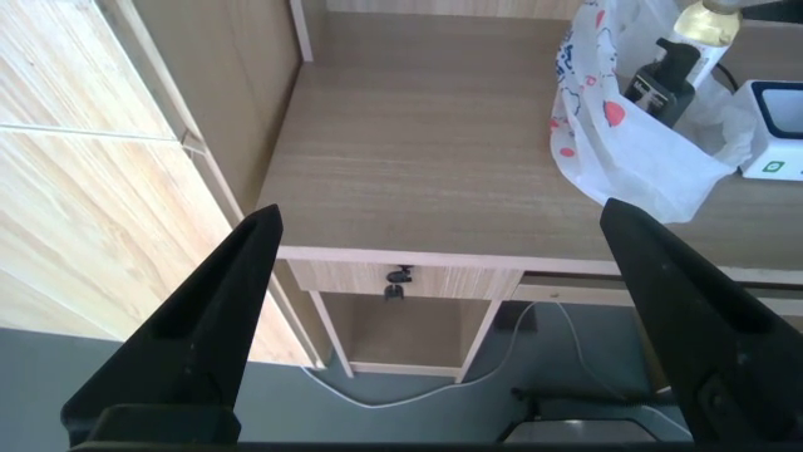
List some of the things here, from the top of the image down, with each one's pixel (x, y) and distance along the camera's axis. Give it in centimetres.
1. clear bottle: [712, 26]; 44.3 cm
2. black pump bottle: [661, 88]; 44.8 cm
3. wooden cabinet: [134, 136]; 37.3 cm
4. white electronic device: [777, 143]; 46.7 cm
5. white plastic bag: [606, 146]; 45.0 cm

